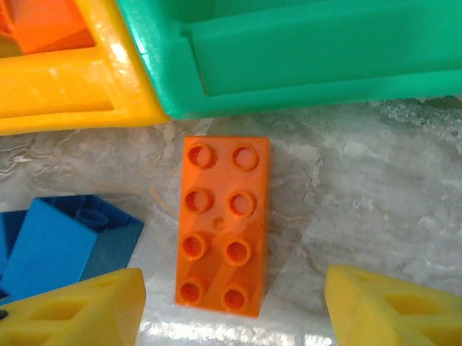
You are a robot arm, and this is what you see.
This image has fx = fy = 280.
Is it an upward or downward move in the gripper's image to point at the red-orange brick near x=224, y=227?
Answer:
Up.
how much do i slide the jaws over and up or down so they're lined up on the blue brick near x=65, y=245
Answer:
Left 6.1 cm, up 0.5 cm.
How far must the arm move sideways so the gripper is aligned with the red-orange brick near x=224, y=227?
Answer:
Left 0.4 cm.
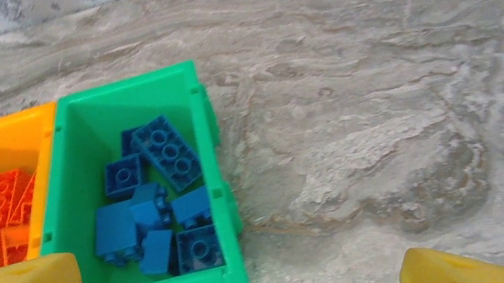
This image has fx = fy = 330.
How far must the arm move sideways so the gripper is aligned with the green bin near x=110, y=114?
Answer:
Left 11.2 cm.
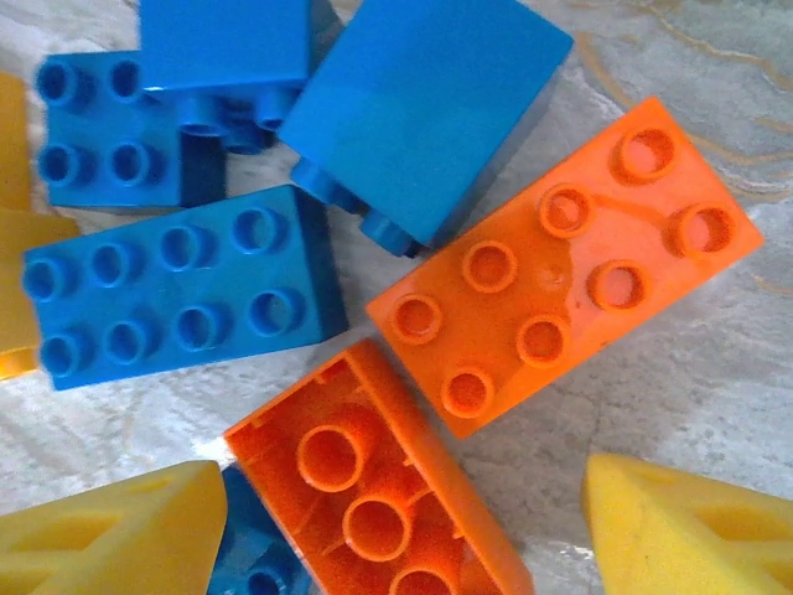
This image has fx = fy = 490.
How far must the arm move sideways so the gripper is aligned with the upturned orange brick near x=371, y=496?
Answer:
Left 0.6 cm.
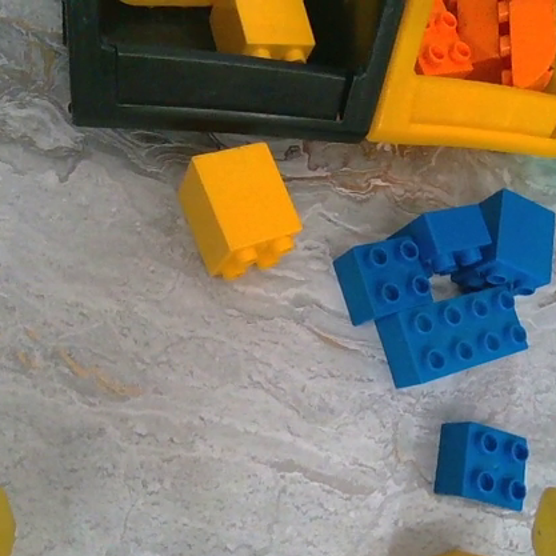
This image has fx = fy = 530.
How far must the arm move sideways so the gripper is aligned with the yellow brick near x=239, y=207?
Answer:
Left 1.2 cm.
